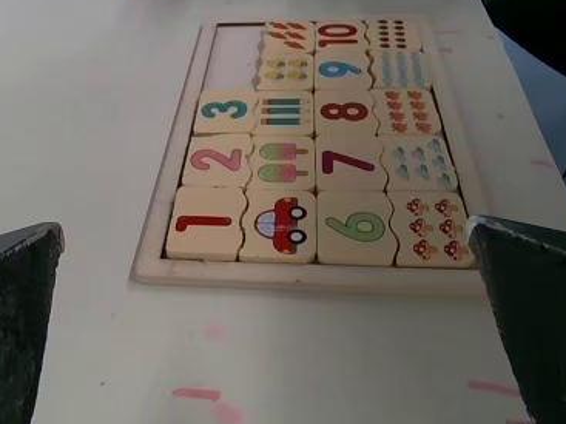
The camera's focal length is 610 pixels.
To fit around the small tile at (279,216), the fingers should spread 2.8 centimetres.
